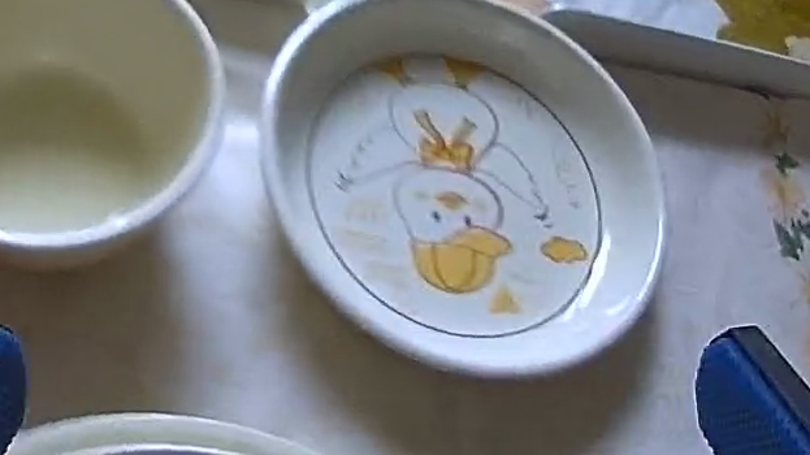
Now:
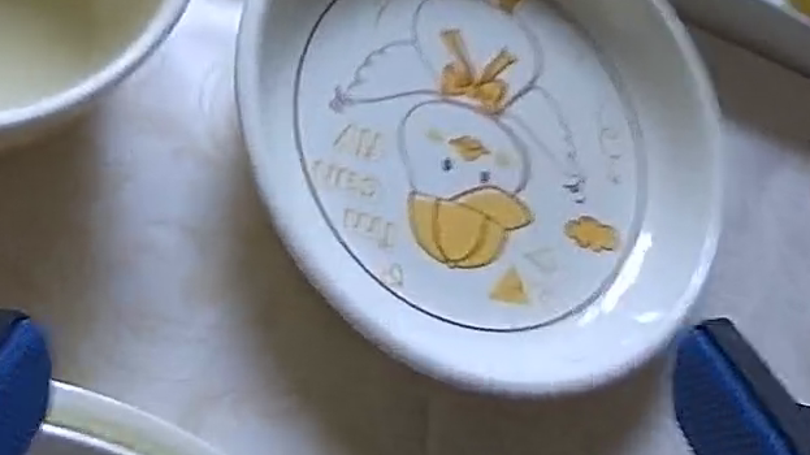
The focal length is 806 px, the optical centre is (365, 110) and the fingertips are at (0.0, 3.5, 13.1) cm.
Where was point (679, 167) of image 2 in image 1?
[627, 185]
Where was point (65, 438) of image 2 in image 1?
[194, 449]
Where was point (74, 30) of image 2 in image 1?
[131, 160]
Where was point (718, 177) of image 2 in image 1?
[659, 188]
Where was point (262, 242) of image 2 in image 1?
[305, 298]
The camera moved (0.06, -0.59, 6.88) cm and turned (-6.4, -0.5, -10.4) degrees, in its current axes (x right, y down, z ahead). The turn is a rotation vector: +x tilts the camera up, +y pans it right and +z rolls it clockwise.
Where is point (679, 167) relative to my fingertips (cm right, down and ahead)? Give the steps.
Same point in image 1: (627, 185)
Lens distortion: too large to triangulate
Depth ≈ 27.3 cm
Right of the camera ≈ 11.3 cm
Down from the camera ≈ 2.0 cm
From the fingertips = (right, down, depth) - fingertips = (11.3, 2.0, 27.3) - (0.0, 3.5, 13.1) = (11.3, -1.5, 14.2) cm
Would closing now pinch that exact spot? no
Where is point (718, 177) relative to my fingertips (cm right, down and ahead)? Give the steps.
Same point in image 1: (659, 188)
Lens distortion: too large to triangulate
Depth ≈ 25.8 cm
Right of the camera ≈ 12.2 cm
Down from the camera ≈ 2.3 cm
From the fingertips = (right, down, depth) - fingertips = (12.2, 2.3, 25.8) - (0.0, 3.5, 13.1) = (12.2, -1.2, 12.7) cm
Would closing now pinch that exact spot? no
